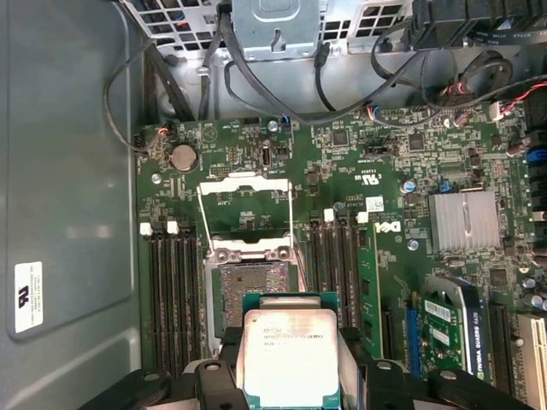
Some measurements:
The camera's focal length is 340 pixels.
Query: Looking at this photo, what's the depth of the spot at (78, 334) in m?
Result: 0.189
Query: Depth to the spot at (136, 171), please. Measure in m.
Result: 0.270
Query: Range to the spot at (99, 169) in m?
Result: 0.223
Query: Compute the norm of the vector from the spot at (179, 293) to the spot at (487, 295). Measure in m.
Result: 0.231
